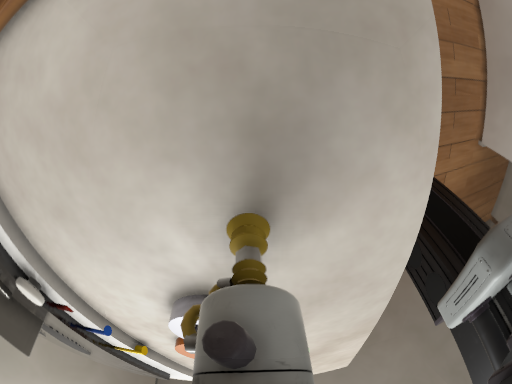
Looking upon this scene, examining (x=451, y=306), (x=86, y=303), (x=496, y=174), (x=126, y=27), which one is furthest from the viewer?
(x=496, y=174)

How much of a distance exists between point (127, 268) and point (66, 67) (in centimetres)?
14.4

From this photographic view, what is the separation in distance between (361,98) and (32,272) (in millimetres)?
326

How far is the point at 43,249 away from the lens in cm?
13.2

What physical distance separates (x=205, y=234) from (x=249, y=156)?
54 mm

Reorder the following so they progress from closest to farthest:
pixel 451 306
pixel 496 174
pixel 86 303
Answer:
pixel 86 303 → pixel 451 306 → pixel 496 174

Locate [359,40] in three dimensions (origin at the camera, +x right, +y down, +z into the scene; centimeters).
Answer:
(4.5, -6.6, 6.8)

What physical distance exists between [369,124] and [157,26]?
10.5 cm

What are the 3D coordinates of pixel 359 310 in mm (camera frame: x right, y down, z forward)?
(115, 132, 192)

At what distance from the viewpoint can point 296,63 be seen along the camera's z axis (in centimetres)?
7.5

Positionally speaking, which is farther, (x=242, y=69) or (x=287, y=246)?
(x=287, y=246)

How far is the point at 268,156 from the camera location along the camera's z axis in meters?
0.096

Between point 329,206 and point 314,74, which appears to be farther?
point 329,206

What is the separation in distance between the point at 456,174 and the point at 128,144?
2.022 m

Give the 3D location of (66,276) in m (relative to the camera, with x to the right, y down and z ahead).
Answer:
(-0.206, 0.092, 0.153)

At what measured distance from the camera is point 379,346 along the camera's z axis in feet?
3.776

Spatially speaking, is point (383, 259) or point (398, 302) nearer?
point (383, 259)

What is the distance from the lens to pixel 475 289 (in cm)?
22.2

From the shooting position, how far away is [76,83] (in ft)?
0.227

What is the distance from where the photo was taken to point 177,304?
154 millimetres

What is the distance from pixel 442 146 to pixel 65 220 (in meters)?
1.763

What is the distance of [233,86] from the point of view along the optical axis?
7.9 centimetres

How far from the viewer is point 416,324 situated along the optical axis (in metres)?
1.160
